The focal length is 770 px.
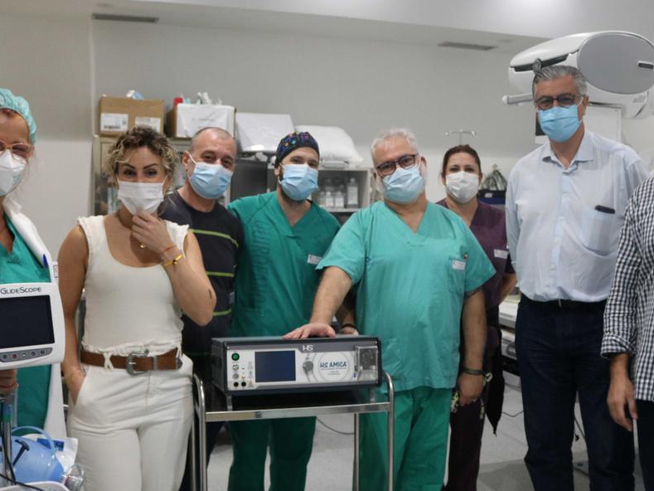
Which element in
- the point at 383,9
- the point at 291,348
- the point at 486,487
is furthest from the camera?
the point at 383,9

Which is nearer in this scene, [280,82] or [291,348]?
[291,348]

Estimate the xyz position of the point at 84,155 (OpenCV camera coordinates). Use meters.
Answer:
(-1.73, -0.65, 5.60)

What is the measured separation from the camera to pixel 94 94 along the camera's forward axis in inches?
217

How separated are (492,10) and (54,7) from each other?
3.00 meters

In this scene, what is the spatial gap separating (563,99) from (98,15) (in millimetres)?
3915

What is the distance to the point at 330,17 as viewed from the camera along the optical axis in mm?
5217

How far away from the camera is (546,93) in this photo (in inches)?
92.7

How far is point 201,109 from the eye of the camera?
5033 mm

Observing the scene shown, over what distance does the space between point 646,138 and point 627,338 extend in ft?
14.7

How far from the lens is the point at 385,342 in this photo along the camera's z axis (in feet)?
7.73

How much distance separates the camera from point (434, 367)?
236 centimetres

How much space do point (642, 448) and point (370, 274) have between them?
91cm

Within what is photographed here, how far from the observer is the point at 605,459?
2.30 m

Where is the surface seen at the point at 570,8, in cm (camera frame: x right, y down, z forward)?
(181, -176, 565)

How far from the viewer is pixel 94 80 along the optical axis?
18.0 ft

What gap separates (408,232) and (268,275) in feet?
1.56

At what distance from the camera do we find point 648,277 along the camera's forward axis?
2025mm

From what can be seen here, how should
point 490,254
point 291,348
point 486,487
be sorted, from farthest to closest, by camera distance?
point 486,487
point 490,254
point 291,348

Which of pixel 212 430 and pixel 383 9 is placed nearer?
pixel 212 430

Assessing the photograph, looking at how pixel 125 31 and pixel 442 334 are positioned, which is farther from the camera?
pixel 125 31

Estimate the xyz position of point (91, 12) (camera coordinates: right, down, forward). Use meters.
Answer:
(-1.58, -1.56, 5.23)

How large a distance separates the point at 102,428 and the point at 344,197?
3.65 meters
